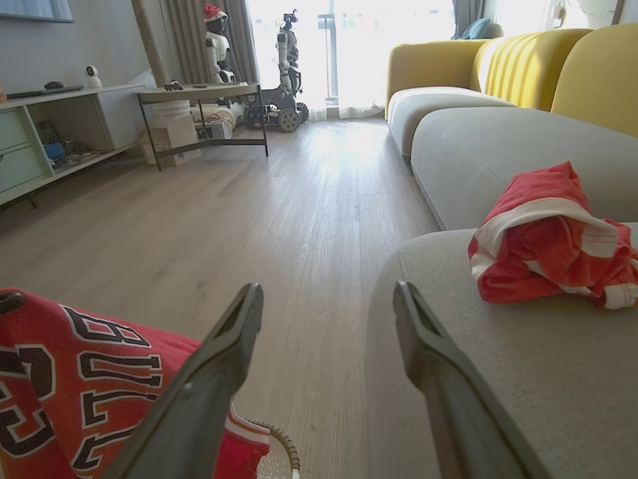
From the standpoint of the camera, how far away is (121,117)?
1.914m

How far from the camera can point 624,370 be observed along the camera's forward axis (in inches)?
9.07

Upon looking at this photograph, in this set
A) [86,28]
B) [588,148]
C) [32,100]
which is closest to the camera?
[588,148]

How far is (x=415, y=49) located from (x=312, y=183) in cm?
152.6

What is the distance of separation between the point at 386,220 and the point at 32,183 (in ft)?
5.045

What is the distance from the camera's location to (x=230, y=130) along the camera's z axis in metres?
2.787

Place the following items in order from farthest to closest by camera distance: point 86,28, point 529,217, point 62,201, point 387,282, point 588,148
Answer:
1. point 86,28
2. point 62,201
3. point 588,148
4. point 387,282
5. point 529,217

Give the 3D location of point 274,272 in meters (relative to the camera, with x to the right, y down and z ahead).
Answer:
(-0.135, 0.102, 1.014)

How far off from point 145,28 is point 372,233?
2.592 m

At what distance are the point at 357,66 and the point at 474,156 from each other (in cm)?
301.7

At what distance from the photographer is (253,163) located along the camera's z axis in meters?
2.121

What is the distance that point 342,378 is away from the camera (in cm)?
66.2

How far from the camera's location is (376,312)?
470 millimetres

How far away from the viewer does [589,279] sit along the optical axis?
0.255m

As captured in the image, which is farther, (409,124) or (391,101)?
(391,101)

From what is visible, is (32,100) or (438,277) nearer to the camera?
(438,277)

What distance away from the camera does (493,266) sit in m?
0.295

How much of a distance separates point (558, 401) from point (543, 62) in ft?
5.754

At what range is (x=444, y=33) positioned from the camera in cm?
309.8

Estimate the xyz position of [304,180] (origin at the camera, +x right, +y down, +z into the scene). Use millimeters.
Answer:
(-76, -315, 1766)

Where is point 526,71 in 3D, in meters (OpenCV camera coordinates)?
(1.025, -0.831, 1.579)

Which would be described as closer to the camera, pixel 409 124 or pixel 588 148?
pixel 588 148

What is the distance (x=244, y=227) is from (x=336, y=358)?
0.743 metres
